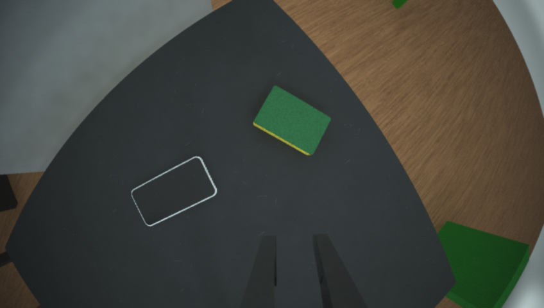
Find out if the surface at (151, 258) is farther than 70 centimeters from the camera
1) No
2) Yes

1)

Could you work out the distance between the surface at (263, 187) and the phone at (174, 191)?
1) 15.1 centimeters
2) 31.3 centimeters

1)

Which is farther out, the phone at (174, 191) or the surface at (484, 221)?
1) the phone at (174, 191)
2) the surface at (484, 221)

2)

What distance is the sponge at (292, 120) from the camera at?
1) 35.0 centimeters
2) 19.0 centimeters

1)

Range to the surface at (181, 125)?
1) 36.0 centimeters
2) 78.3 centimeters

1)

How far away from the viewer does the surface at (130, 139) sit?
1) 75.6 centimeters
2) 34.8 centimeters

2)

What is the distance between the camera and the surface at (153, 60)?
1) 18.2 centimeters
2) 35.3 centimeters

2)

How far into the scene is the surface at (224, 25), counting from the camera?
1) 103.9 centimeters
2) 174.4 centimeters
3) 61.9 centimeters
4) 36.9 centimeters

4)

